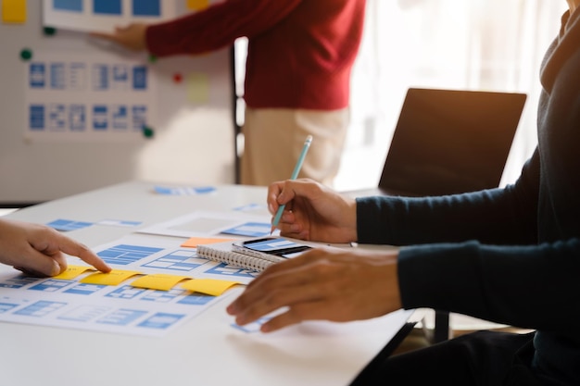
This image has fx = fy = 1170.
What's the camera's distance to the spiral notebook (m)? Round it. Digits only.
1.7
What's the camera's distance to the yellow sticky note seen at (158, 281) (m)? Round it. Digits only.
1.6
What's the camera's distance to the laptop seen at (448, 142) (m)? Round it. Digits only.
2.3
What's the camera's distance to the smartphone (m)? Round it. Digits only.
1.7
